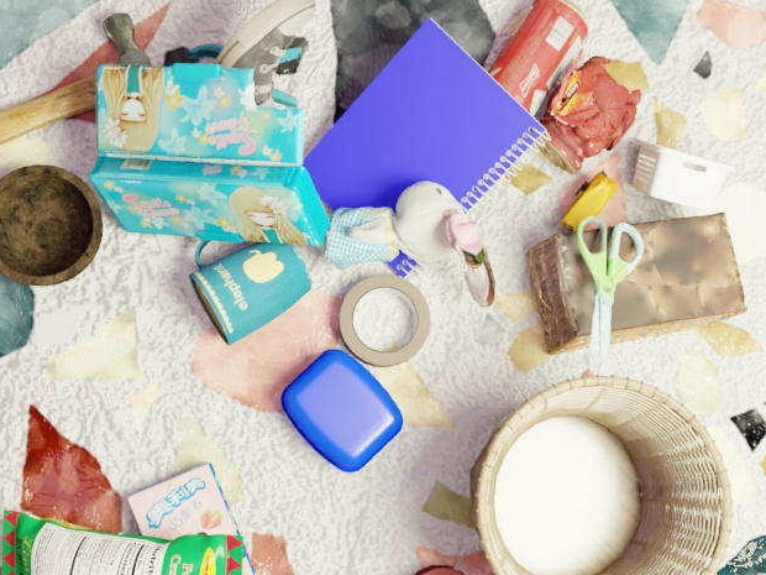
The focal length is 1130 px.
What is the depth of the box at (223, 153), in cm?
107.8
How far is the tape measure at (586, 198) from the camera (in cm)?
118.2
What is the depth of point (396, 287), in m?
1.15
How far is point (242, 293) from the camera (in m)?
1.10
